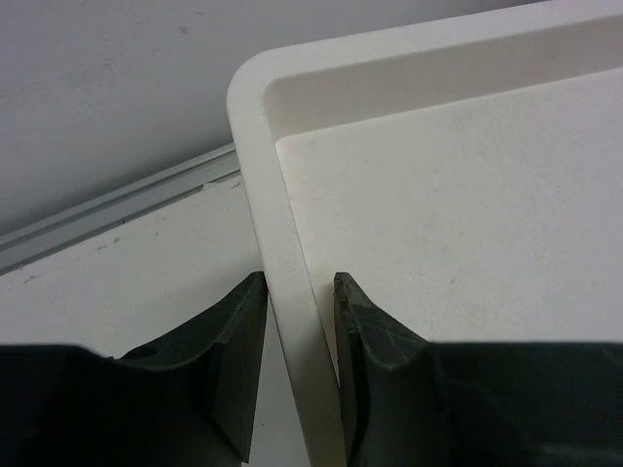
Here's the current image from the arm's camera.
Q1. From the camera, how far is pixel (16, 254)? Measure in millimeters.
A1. 400 millimeters

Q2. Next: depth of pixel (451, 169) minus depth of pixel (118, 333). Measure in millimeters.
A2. -192 millimeters

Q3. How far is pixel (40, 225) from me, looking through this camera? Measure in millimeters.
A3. 418 millimeters

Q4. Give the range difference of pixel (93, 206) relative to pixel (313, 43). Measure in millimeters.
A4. 273 millimeters

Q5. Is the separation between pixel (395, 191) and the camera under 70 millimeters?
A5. no

